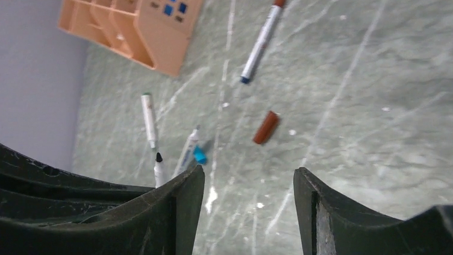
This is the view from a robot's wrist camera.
[request] Which way should the orange desk organiser at (119, 27) slide to get closer to the centre of the photo, right or left?
A. left
B. right
[reply] B
[request] From the camera's view, if a tape measure were pulled out from the gripper to reach the teal cap at (200, 155), which way would it extend, right or left?
A. right
B. left
[reply] B
